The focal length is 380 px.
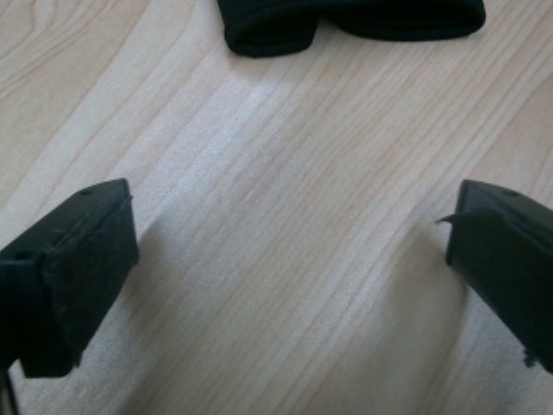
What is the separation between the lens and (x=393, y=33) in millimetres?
124

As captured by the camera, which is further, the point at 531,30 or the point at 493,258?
the point at 531,30

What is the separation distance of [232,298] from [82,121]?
0.071 m

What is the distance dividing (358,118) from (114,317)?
0.089m

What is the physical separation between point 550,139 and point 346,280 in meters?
0.078

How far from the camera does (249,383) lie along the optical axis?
8.9 centimetres

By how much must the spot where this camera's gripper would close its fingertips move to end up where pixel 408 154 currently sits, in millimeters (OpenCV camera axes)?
(32, -18, 0)

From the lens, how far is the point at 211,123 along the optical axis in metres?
0.113

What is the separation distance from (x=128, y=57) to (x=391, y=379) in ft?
0.400

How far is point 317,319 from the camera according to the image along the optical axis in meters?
0.095

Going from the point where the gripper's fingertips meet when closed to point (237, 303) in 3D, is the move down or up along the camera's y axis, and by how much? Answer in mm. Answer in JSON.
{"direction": "down", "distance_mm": 22}

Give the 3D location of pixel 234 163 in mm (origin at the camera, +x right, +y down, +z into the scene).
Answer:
(-12, -13, 109)

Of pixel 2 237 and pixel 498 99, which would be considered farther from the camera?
pixel 498 99

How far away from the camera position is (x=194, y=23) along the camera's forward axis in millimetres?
127

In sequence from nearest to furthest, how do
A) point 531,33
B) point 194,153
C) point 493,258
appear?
1. point 493,258
2. point 194,153
3. point 531,33

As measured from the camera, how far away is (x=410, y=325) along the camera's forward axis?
95mm

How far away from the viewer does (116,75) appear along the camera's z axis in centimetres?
11.8

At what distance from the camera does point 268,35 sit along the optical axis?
118 mm

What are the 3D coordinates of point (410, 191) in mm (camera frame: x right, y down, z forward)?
(38, -5, 108)

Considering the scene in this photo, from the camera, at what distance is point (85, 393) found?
0.087 meters

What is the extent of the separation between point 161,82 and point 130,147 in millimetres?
25

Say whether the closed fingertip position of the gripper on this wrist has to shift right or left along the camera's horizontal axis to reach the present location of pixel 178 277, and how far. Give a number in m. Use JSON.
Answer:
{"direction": "left", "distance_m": 0.032}

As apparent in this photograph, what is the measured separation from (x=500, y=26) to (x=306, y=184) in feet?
0.300

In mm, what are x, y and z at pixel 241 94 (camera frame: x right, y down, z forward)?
(-11, -35, 117)

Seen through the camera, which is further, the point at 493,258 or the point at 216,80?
the point at 216,80

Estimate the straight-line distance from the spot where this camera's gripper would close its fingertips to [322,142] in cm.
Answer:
2.2

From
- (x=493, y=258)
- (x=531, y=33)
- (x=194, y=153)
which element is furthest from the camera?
(x=531, y=33)
